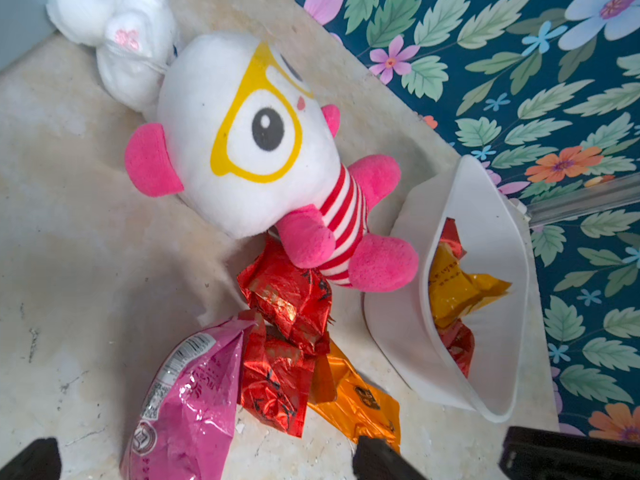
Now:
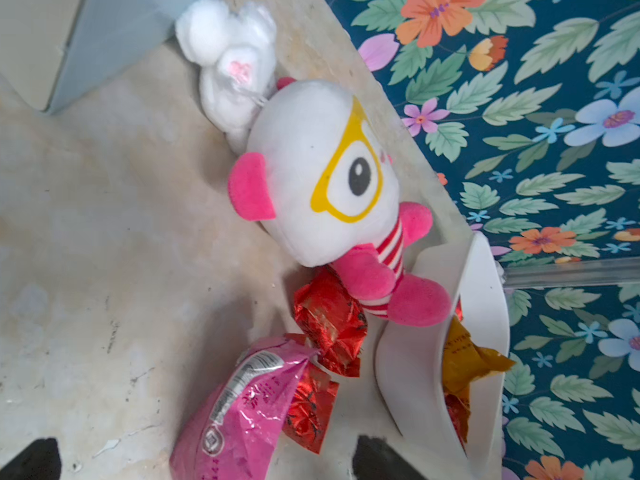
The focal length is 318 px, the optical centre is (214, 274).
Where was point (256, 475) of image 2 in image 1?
[208, 470]
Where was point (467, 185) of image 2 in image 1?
[461, 122]
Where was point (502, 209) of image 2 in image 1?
[508, 139]
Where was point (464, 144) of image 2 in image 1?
[445, 77]
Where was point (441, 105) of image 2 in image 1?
[409, 41]
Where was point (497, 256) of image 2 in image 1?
[515, 192]
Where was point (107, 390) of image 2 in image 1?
[33, 402]
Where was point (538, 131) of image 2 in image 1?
[525, 43]
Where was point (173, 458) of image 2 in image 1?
[122, 464]
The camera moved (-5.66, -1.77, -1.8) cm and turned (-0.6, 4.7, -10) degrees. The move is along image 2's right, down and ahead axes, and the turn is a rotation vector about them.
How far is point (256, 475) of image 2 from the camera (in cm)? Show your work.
In image 1: (208, 470)
Lens distortion: small, but non-square pixels can throw off triangulation
Depth ≈ 18.1 cm
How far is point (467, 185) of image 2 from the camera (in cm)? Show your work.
In image 1: (461, 122)
Lens distortion: small, but non-square pixels can throw off triangulation
Depth ≈ 54.5 cm
